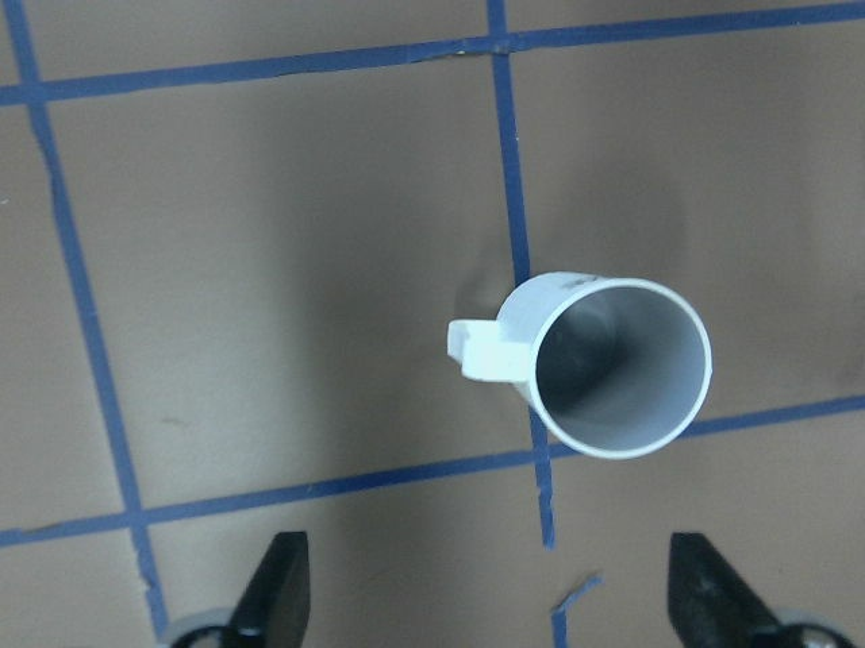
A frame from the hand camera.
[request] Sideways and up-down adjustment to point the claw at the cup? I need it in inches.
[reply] 4 inches right and 1 inch up.
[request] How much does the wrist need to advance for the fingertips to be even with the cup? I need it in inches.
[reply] Approx. 8 inches.
